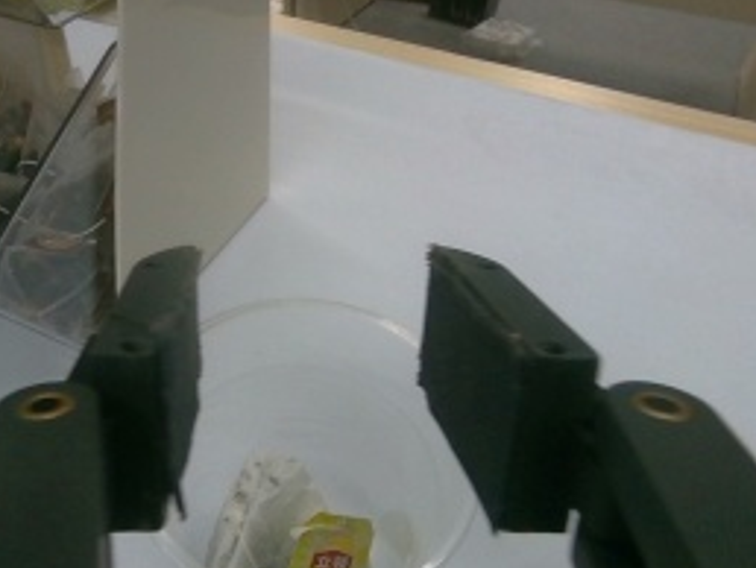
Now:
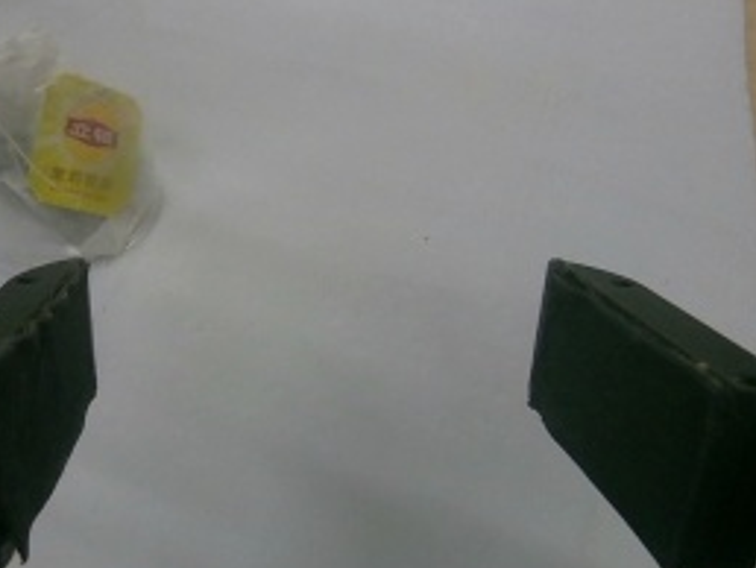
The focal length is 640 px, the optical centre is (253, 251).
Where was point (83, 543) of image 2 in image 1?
out of view
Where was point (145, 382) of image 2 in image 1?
out of view
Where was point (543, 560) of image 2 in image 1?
out of view
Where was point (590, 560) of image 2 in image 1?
out of view
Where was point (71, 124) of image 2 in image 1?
[317, 556]
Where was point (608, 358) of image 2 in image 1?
on the gripper
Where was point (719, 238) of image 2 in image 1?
out of view
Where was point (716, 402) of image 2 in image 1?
on the gripper
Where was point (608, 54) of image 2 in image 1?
out of view
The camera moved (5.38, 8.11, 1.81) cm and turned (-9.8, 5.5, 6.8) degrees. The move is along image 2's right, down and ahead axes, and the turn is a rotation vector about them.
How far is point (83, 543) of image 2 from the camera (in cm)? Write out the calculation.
Match in image 1: out of view, so can't triangulate
Depth by eye ≈ 13.3 cm
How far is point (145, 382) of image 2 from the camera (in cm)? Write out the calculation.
Match in image 1: out of view, so can't triangulate
Depth by eye ≈ 15.5 cm
